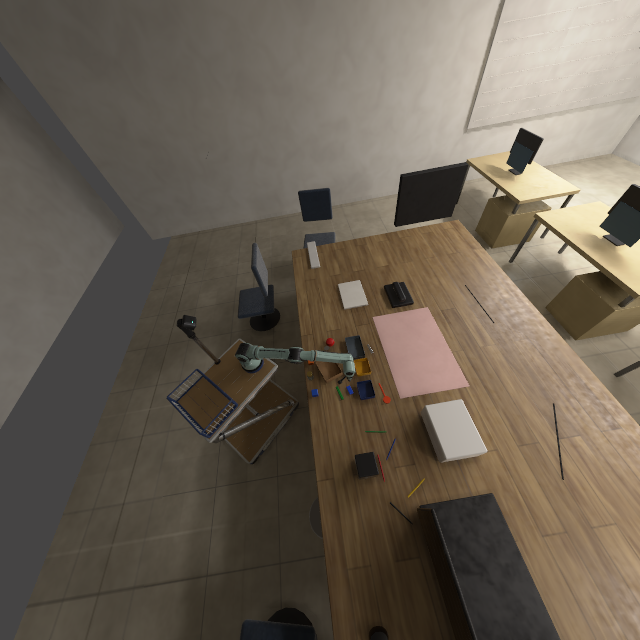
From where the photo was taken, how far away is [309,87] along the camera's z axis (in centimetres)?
364.4

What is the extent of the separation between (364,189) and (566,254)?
3.431 metres

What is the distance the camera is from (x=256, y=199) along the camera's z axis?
15.766 ft

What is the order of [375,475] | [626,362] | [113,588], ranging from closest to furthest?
[375,475] → [113,588] → [626,362]

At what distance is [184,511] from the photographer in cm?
227.2

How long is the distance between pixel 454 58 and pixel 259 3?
276.6 cm

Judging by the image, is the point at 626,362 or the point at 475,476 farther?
the point at 626,362

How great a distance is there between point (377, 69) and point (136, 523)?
243.64 inches

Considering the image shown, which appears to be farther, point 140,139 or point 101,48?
point 140,139

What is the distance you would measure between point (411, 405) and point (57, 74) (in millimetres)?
5783

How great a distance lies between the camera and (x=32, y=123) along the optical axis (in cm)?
402.5

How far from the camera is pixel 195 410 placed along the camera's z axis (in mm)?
1806

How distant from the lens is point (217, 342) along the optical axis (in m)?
3.377

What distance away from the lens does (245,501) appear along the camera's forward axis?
7.423 feet

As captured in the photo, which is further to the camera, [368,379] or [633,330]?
[633,330]

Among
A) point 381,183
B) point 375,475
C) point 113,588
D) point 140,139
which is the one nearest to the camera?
point 375,475

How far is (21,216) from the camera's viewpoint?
11.895 ft

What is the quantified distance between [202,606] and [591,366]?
4.193 metres

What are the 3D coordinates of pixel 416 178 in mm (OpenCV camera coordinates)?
(1089, -1596, 2791)

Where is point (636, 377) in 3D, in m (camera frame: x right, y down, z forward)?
(3.190, 0.580, 2.494)

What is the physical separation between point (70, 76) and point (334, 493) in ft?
18.766

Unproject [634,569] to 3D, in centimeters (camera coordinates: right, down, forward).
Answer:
(163.4, 129.7, 128.6)

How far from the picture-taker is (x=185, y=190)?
14.786 ft
